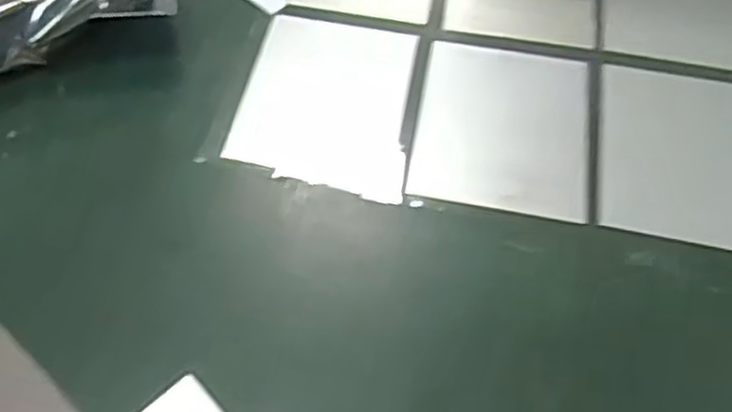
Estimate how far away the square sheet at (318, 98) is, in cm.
38.3
